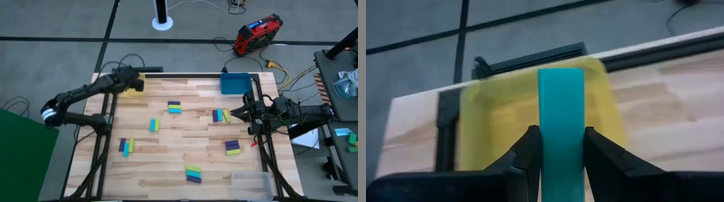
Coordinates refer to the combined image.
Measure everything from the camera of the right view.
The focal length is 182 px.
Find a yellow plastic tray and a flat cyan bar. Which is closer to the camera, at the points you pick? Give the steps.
Yellow plastic tray: pixel (500, 112), depth ≈ 29.4 cm
Flat cyan bar: pixel (560, 117), depth ≈ 9.3 cm
Comparison: 9.3 < 29.4
Answer: flat cyan bar
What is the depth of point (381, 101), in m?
1.477
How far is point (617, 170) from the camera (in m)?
0.061
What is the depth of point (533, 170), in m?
0.062
